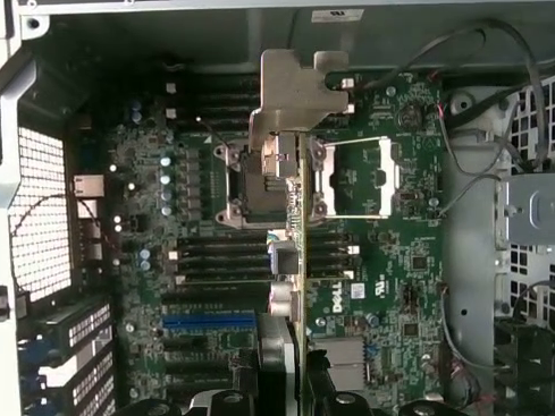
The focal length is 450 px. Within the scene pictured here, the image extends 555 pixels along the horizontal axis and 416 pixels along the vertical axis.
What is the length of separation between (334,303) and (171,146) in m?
0.193

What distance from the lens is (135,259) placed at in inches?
14.83

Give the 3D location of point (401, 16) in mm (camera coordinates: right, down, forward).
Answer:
(75, -117, 281)

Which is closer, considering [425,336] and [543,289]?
[543,289]

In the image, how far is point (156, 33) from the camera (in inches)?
11.54

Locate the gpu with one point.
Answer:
(292, 283)

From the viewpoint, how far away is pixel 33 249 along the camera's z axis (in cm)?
28.2

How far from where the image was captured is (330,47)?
333 mm

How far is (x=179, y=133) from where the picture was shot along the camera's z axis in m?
0.377

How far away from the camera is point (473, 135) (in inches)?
16.10

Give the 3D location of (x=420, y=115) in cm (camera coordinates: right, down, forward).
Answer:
(11.9, -7.8, 38.4)

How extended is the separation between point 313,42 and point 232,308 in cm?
22.0

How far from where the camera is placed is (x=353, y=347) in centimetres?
38.0

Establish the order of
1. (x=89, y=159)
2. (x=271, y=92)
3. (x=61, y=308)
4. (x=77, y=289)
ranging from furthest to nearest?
(x=89, y=159) → (x=77, y=289) → (x=61, y=308) → (x=271, y=92)

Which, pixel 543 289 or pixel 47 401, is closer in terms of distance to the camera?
pixel 47 401

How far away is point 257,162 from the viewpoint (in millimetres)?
379

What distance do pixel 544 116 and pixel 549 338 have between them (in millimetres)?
156

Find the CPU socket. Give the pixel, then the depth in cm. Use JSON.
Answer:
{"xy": [360, 176], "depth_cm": 38.7}

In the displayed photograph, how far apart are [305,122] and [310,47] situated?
0.213m
